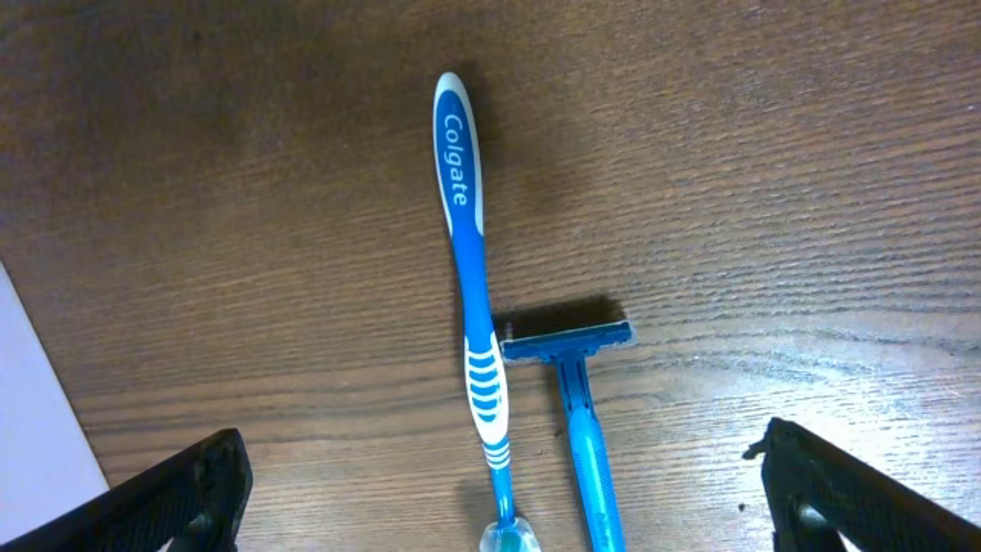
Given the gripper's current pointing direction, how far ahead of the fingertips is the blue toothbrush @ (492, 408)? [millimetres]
57 millimetres
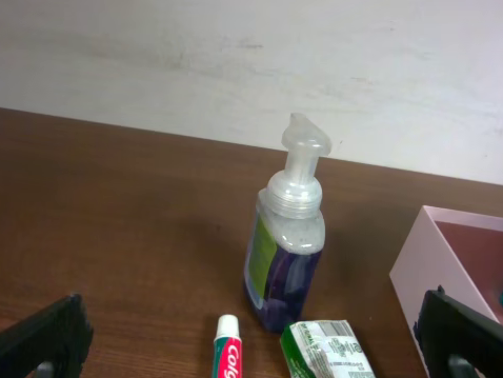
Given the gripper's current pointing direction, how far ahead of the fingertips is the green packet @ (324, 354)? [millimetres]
93 millimetres
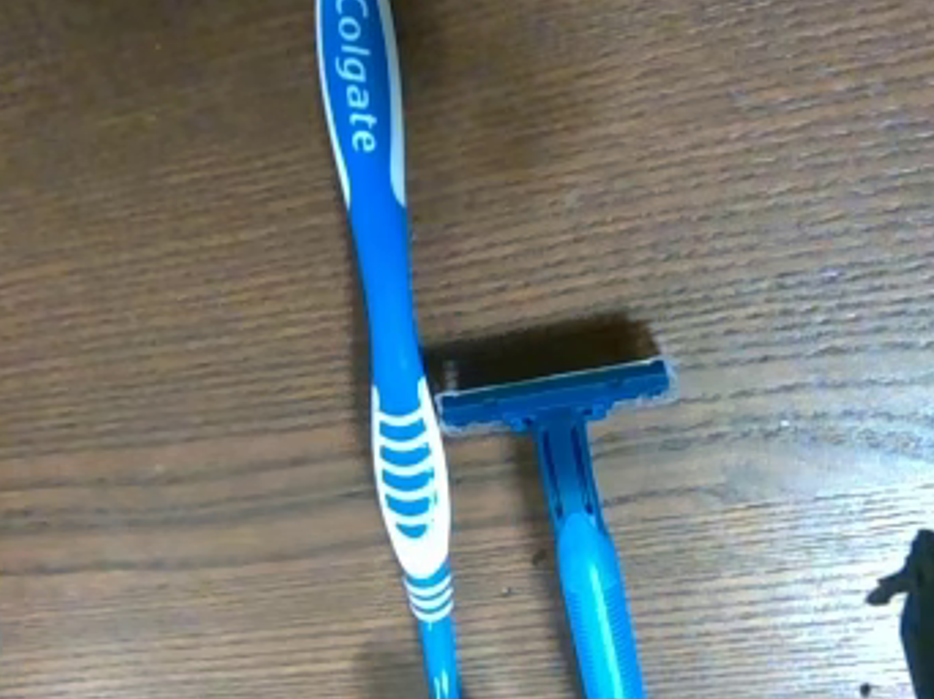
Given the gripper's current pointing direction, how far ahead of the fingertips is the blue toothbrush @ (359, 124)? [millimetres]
72 millimetres
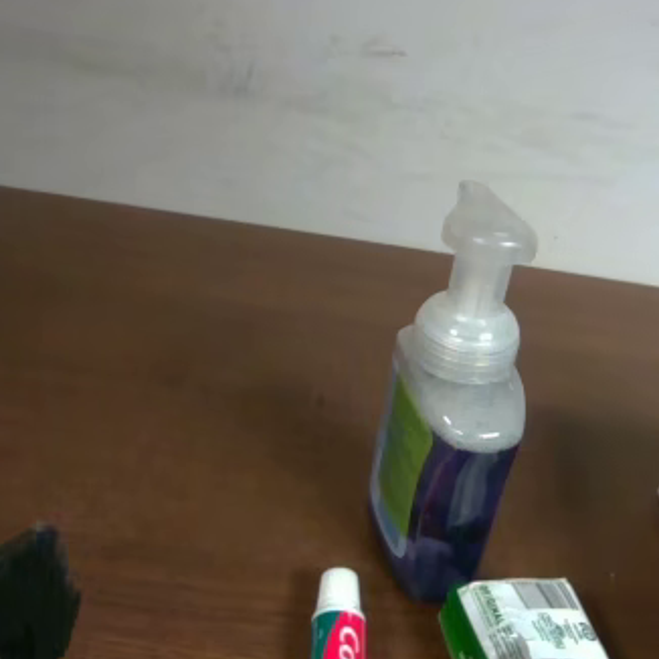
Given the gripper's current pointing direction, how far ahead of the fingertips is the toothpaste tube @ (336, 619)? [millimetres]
105 millimetres
